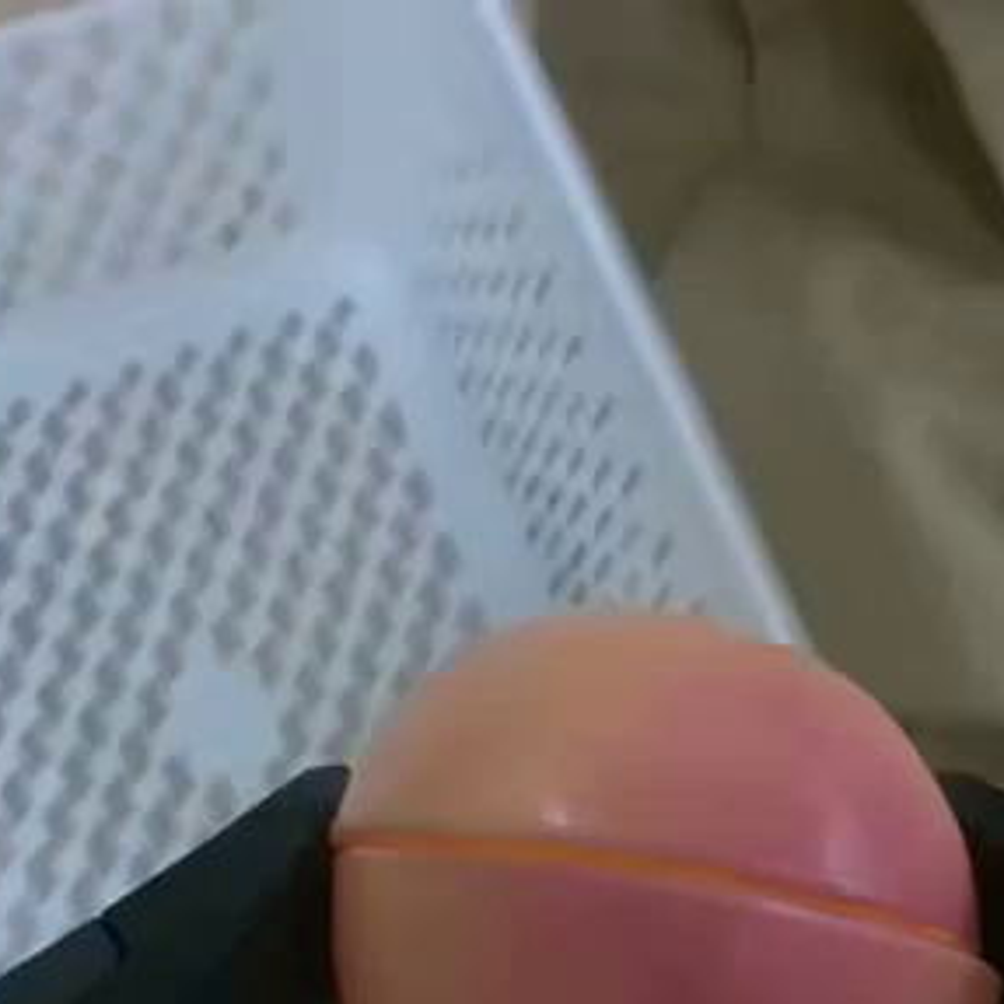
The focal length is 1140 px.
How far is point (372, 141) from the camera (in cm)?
19.8
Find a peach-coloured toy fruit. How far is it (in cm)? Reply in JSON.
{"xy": [673, 991], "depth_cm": 7.5}
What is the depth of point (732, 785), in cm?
7.9
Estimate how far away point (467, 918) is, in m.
0.078
